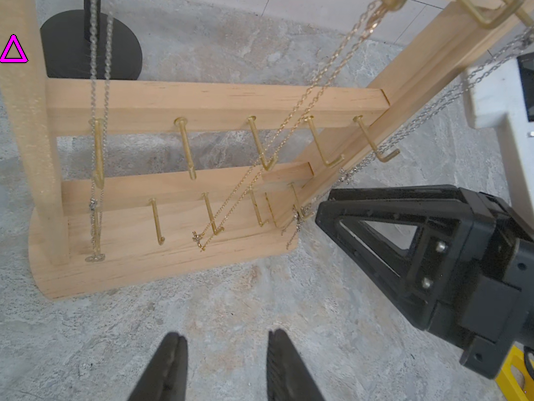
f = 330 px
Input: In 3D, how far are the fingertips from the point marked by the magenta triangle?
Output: roughly 10cm
